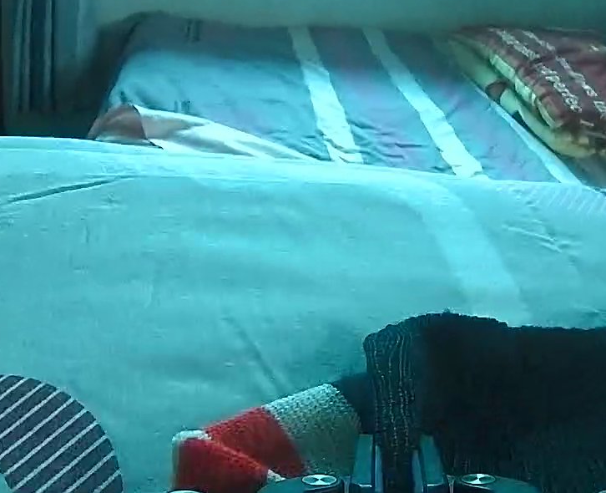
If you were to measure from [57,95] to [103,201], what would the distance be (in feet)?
4.150

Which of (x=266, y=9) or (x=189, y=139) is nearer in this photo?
(x=189, y=139)

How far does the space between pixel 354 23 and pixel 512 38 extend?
44.3 centimetres

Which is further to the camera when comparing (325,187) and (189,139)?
(189,139)

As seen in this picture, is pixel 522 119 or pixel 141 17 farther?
pixel 141 17

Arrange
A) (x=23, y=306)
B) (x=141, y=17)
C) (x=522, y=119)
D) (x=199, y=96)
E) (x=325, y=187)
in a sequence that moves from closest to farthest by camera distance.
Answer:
(x=23, y=306), (x=325, y=187), (x=199, y=96), (x=522, y=119), (x=141, y=17)

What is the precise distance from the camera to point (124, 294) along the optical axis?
19.7 centimetres

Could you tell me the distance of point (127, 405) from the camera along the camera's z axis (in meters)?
0.166

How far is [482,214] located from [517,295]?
5.1 centimetres

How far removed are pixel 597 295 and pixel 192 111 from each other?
2.661 ft

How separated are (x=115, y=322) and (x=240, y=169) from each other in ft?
0.312

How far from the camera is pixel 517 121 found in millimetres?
1227

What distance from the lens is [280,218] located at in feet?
0.773

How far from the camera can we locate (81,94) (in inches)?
54.03

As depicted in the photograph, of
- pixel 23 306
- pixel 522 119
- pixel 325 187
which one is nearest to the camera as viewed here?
pixel 23 306

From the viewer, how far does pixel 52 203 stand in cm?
22.7

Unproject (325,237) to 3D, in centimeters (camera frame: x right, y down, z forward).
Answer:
(0.8, -0.3, 23.1)

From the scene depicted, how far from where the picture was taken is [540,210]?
0.897 feet

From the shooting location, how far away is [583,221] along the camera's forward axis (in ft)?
0.896

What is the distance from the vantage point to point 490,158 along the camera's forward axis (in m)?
1.039

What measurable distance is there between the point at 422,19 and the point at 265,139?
98.7 cm

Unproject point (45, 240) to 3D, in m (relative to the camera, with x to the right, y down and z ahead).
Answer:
(-0.094, -0.004, 0.212)

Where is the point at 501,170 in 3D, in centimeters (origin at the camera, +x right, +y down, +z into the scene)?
(33.4, -13.4, 101.3)
